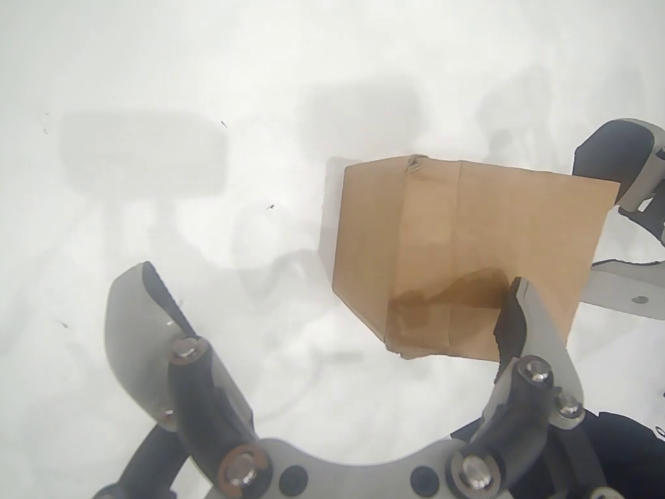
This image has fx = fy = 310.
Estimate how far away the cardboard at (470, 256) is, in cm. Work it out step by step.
Actual size ≈ 7.8 cm
Edges: (458, 356), (483, 163)
Size in pixels = √((483 − 458)² + (356 − 163)²) = 195 px
Distance from the camera = focal length × actual size / size in pixels = 310 × 7.8 / 195 = 12.4 cm
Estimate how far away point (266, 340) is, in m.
0.192
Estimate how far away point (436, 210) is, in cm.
11.6
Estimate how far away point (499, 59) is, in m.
0.207
